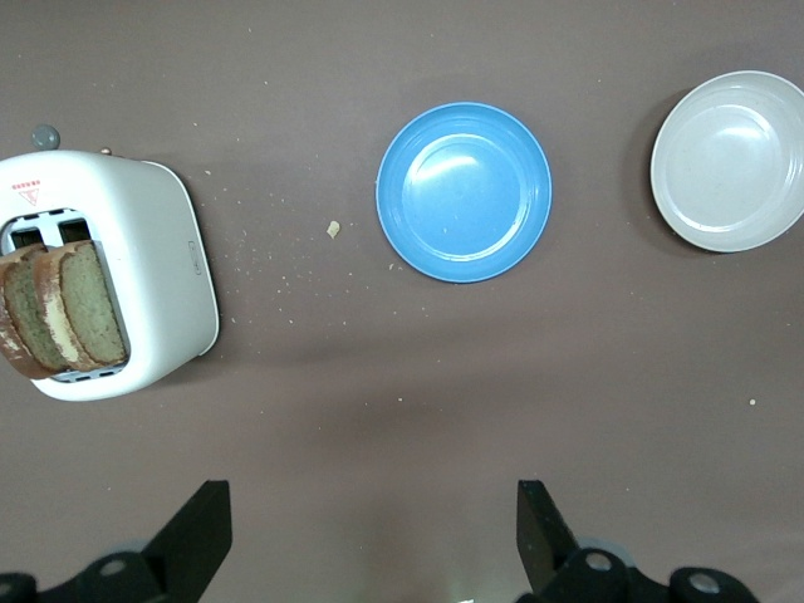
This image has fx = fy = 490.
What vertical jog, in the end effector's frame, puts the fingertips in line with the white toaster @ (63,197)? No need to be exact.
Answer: Nudge it 13 cm up.
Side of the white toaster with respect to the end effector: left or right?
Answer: Left for the white toaster.
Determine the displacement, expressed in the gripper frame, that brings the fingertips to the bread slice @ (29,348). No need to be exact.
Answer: It's 29 cm to the left, 1 cm up and 22 cm forward.
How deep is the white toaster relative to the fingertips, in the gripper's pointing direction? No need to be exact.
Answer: The white toaster is 26 cm ahead.
